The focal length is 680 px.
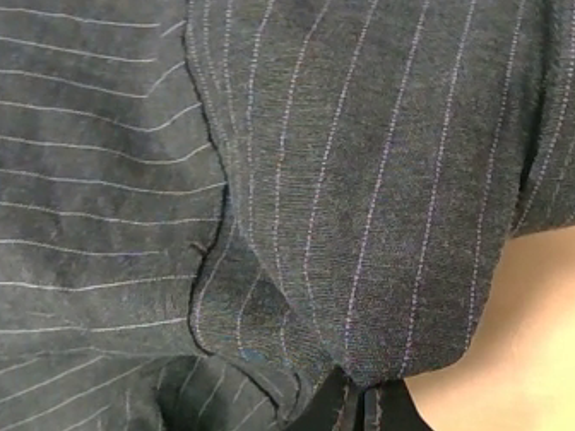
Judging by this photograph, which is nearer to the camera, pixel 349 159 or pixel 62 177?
pixel 349 159

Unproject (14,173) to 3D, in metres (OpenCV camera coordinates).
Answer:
(-0.083, -0.012, 0.225)

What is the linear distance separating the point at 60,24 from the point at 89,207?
0.203ft

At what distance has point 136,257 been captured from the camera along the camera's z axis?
206mm

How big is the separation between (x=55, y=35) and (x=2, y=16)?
0.066 feet

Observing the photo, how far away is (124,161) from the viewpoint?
0.217m

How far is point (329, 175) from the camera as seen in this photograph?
0.151 m

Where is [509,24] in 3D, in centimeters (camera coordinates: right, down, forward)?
(5.1, -4.4, 15.4)

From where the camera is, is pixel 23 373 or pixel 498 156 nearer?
pixel 498 156

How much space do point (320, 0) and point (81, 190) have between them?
0.096 m

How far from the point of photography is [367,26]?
16.4cm

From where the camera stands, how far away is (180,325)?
0.650 feet

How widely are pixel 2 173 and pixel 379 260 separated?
13.7 centimetres

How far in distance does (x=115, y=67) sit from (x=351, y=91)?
9.7 centimetres

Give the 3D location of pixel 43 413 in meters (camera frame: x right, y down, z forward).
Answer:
(-0.083, 0.068, 0.239)

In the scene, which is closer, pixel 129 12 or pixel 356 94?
pixel 356 94

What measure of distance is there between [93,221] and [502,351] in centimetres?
13.3

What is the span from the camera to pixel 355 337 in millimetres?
139

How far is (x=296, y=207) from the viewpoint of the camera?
153 mm

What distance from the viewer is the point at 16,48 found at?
237 mm

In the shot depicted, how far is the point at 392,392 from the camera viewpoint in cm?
11.5
